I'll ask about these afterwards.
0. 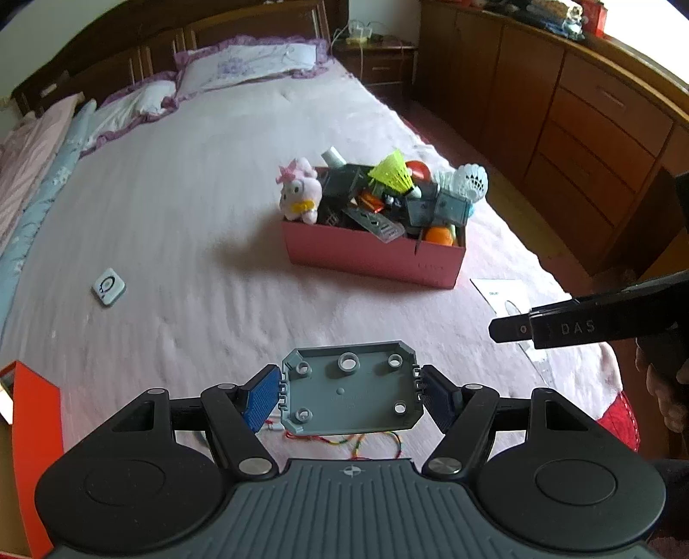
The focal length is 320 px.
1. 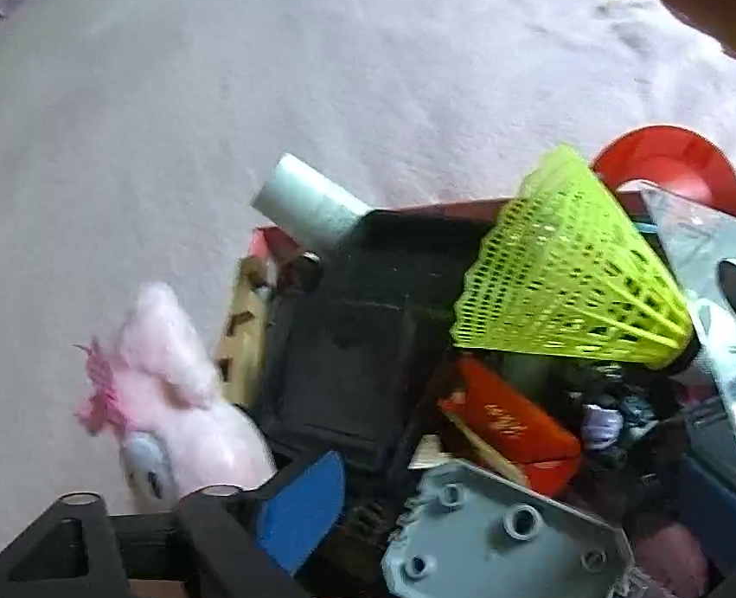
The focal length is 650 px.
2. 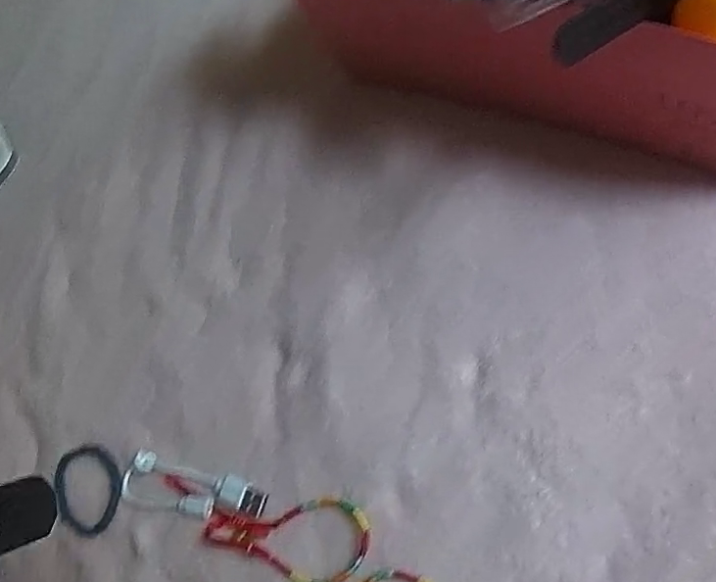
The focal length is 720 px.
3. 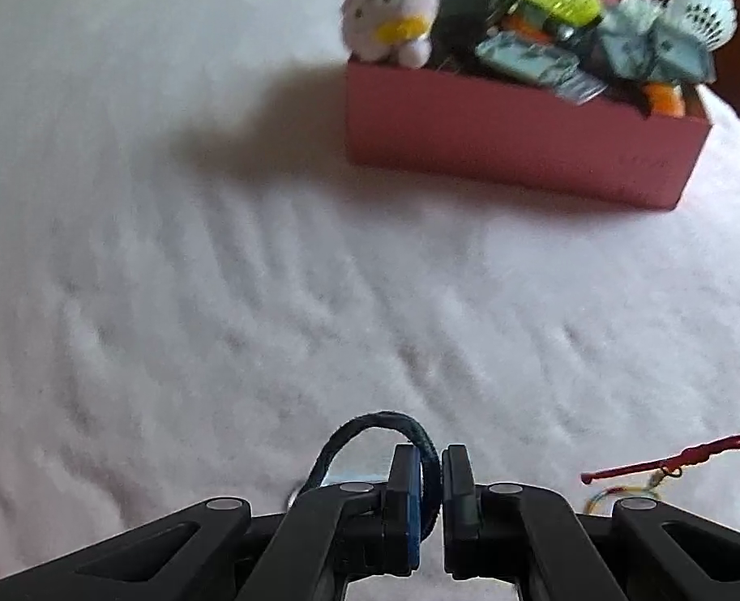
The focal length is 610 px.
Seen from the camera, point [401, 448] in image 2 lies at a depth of 34.4 centimetres.
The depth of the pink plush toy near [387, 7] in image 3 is 39.8 centimetres.
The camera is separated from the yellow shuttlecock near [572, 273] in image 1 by 16.3 centimetres.
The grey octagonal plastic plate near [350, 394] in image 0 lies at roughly 14.0 centimetres from the camera.
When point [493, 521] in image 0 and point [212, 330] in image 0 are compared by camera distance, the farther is point [212, 330] in image 0.
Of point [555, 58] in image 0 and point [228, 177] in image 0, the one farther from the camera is point [555, 58] in image 0.
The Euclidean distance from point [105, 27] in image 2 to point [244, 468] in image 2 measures 49.7 centimetres.
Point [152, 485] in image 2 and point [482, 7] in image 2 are 30.8 centimetres apart.
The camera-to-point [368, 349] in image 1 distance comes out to 20.0 centimetres.
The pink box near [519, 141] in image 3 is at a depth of 44.7 centimetres.
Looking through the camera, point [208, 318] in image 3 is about 40.0 centimetres away.
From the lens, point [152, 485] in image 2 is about 40.0 centimetres away.
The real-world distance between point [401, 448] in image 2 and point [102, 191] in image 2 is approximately 33.0 centimetres.
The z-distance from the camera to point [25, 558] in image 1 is 7.8 centimetres.
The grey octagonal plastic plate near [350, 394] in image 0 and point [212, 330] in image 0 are 40.0 centimetres apart.
